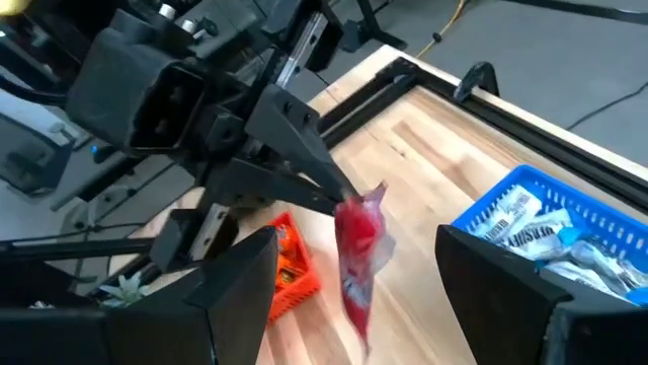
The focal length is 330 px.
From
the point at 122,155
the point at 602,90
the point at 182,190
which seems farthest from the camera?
the point at 182,190

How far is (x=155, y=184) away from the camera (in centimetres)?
281.7

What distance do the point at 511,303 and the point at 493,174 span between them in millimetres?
377

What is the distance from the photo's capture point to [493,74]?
1.634 feet

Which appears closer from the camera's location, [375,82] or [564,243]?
[564,243]

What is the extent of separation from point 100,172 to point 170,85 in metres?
0.956

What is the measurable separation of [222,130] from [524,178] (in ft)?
0.979

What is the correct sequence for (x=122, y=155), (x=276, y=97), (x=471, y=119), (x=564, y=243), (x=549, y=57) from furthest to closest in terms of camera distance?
(x=549, y=57) > (x=122, y=155) > (x=471, y=119) > (x=564, y=243) > (x=276, y=97)

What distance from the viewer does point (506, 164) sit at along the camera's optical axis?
0.406 meters

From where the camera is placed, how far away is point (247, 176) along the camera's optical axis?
0.180m

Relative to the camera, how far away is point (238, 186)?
0.595ft

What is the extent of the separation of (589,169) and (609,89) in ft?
4.614

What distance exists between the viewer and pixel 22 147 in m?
2.630

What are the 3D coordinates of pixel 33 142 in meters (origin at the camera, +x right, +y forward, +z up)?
(-2.466, 2.698, 0.333)

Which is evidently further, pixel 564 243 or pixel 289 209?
pixel 289 209

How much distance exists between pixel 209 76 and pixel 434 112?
1.382 ft

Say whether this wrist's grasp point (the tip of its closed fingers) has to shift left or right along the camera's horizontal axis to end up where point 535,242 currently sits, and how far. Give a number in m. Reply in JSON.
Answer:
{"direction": "right", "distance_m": 0.171}

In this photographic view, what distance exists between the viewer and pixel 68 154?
9.328 ft

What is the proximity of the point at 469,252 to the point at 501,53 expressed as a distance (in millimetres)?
2072

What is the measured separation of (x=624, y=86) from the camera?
4.380 feet

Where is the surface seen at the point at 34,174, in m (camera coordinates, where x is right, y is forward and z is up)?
(-2.403, 2.637, 0.063)

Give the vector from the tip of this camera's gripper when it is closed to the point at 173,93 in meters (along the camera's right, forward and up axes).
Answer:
(-0.084, 0.044, 0.060)

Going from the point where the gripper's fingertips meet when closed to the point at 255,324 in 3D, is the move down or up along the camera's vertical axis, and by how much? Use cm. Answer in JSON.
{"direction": "down", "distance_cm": 1.8}

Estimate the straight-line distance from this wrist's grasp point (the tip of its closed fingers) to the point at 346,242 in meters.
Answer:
0.018

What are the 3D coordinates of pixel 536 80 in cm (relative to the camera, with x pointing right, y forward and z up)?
(98.8, 156.8, 49.1)

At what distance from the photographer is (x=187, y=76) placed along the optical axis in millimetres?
157

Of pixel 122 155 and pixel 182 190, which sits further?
pixel 182 190
